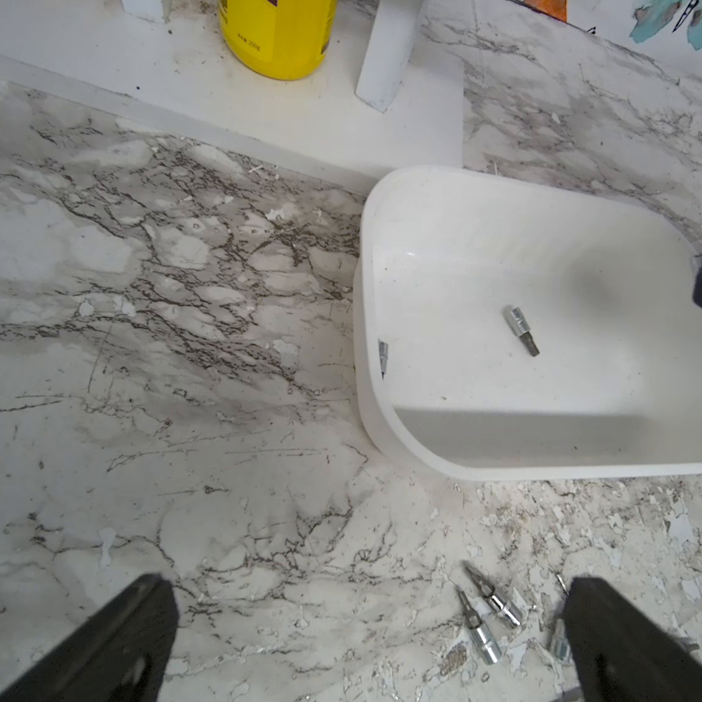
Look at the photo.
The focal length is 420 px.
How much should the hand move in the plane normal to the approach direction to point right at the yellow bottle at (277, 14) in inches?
Shift it 2.1 in left and 5.8 in up.

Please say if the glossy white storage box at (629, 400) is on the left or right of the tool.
I'd say right.

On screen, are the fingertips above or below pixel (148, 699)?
The fingertips appear above pixel (148, 699) in the photo.

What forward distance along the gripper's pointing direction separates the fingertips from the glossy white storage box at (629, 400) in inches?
7.8 in.

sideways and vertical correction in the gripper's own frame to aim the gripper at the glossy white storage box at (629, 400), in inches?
Move 7.6 in right and 3.0 in down.

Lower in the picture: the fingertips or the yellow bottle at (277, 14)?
In the picture, the fingertips appear lower than the yellow bottle at (277, 14).

